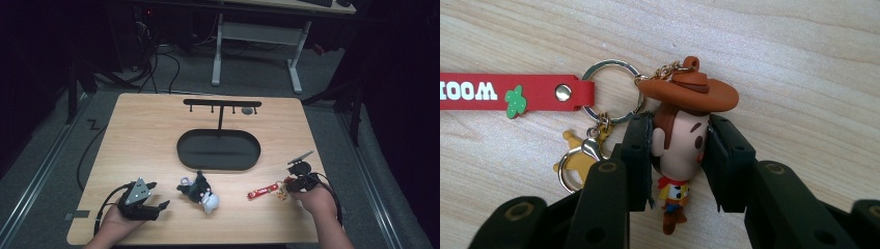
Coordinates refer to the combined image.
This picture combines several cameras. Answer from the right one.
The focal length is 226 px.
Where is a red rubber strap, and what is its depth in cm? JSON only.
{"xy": [513, 92], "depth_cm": 10.0}
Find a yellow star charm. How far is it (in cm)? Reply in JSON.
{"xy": [575, 162], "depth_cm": 10.7}
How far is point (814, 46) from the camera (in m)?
0.11
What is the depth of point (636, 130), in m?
0.08
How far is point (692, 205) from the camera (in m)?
0.11
